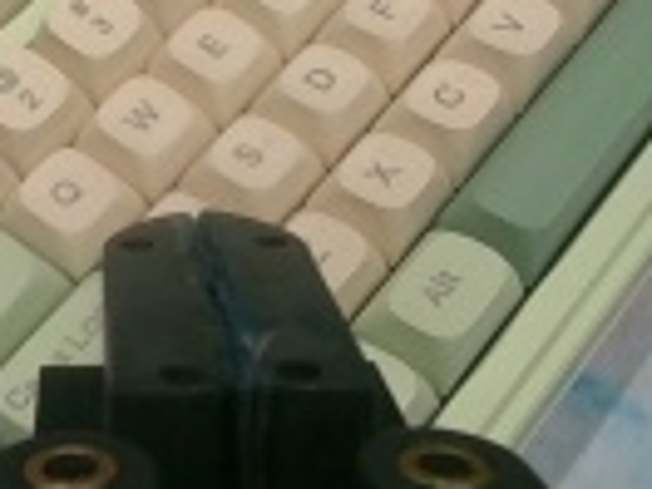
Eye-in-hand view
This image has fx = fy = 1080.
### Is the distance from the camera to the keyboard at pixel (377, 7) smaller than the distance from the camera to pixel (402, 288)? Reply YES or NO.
NO.

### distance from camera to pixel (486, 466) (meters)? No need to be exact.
0.08 m.

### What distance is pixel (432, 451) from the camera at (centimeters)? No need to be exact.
8 cm.

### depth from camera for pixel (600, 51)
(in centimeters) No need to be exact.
19 cm.

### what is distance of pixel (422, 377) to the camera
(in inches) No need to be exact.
6 in.

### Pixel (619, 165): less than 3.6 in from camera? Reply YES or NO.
NO.

